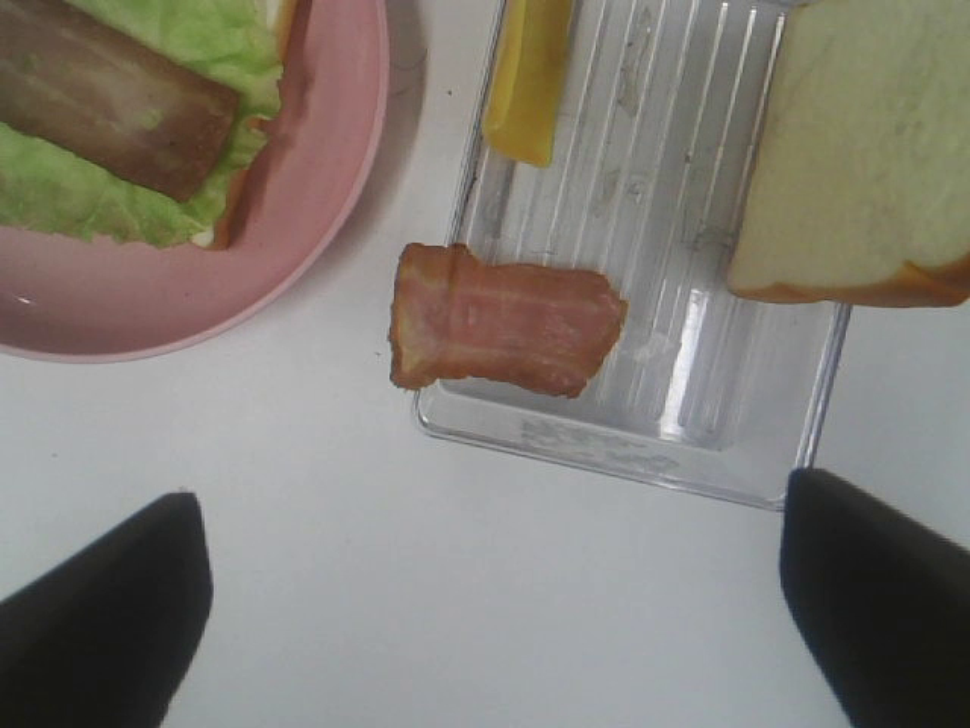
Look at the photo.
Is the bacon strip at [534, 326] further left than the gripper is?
no

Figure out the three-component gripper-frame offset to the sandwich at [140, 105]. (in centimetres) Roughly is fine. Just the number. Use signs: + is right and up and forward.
(-11, 5, 17)

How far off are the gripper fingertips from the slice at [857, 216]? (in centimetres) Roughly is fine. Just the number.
15

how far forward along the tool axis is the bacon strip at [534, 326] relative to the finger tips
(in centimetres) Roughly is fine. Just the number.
16

